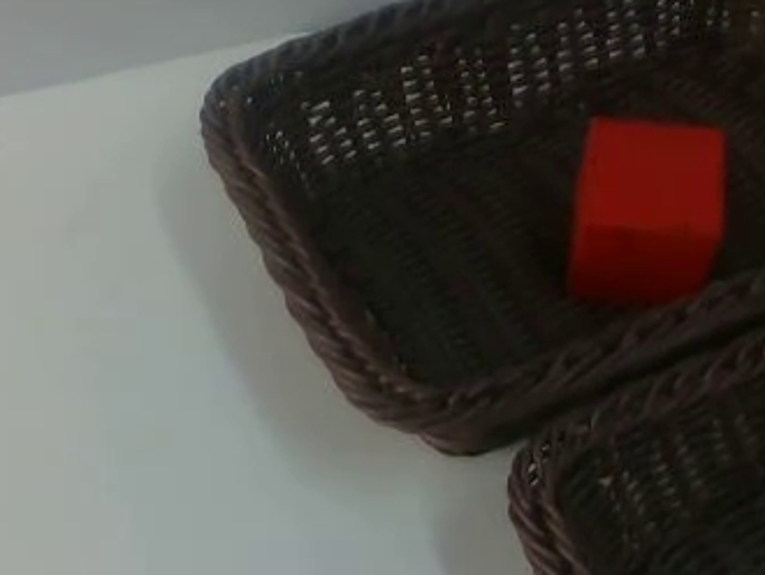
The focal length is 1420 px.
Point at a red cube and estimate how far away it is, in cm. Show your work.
Pixel: (652, 186)
Edge pixels: (640, 302), (659, 124)
Size in pixels = √((659 − 640)² + (302 − 124)²) = 179 px
Real size ≈ 6.5 cm
Distance = focal length × real size ÷ size in pixels = 1420 × 6.5 ÷ 179 = 51.6 cm
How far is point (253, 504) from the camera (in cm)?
52.5
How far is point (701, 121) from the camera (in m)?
0.606
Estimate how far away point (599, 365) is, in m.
0.468
